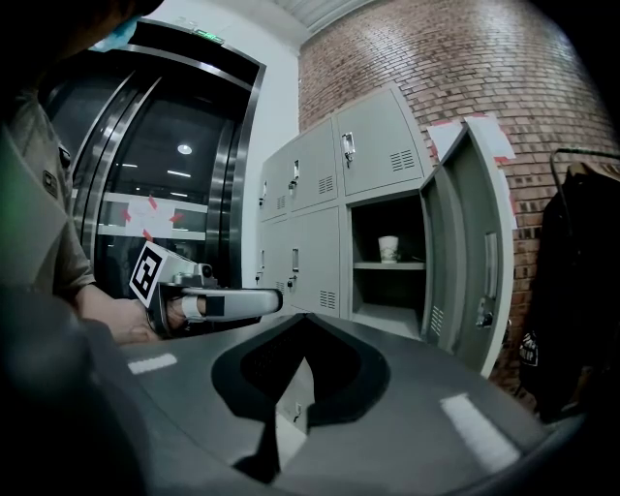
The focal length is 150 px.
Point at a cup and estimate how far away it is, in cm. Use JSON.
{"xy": [388, 243], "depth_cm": 45.2}
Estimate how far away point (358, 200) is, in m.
0.478
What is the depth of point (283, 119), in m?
1.166
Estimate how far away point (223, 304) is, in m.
0.123
